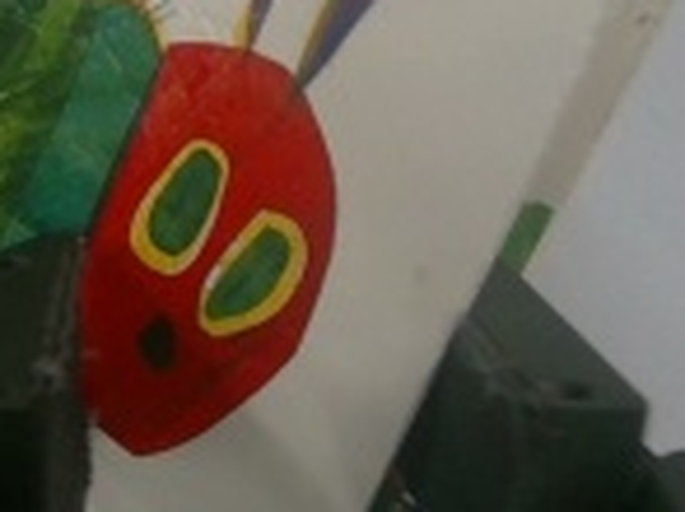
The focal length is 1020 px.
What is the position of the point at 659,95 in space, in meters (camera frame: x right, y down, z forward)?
(0.047, -0.025, 0.167)

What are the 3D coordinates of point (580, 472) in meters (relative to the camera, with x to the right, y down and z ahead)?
(0.016, 0.015, 0.073)

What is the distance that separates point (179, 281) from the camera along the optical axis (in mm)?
83

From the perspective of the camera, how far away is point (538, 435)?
0.234 ft

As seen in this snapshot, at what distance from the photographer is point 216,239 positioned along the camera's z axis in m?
0.08

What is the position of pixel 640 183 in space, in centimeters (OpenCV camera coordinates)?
(4.2, -1.1, 15.9)

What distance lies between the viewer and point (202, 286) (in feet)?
0.27

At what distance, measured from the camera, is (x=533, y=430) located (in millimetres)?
71

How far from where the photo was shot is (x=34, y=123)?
0.09 m

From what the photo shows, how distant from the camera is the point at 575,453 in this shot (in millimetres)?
72

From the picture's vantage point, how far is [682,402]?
14.2 centimetres

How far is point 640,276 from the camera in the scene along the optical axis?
0.15m
